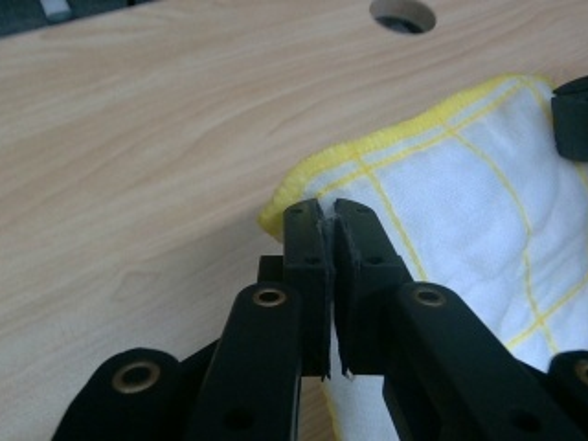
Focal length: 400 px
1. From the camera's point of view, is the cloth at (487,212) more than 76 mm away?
Yes
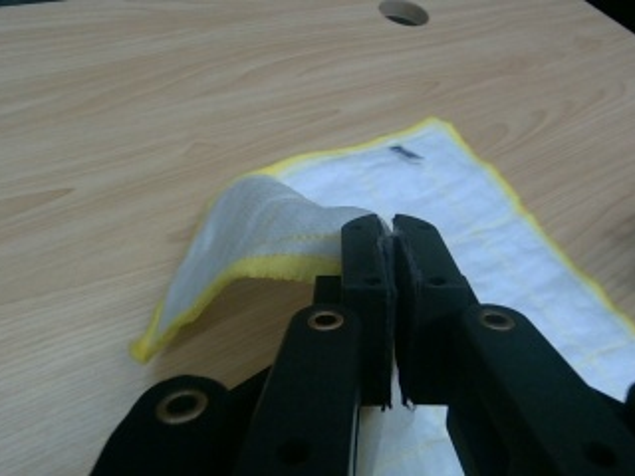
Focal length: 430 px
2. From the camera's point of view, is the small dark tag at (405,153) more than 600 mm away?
No
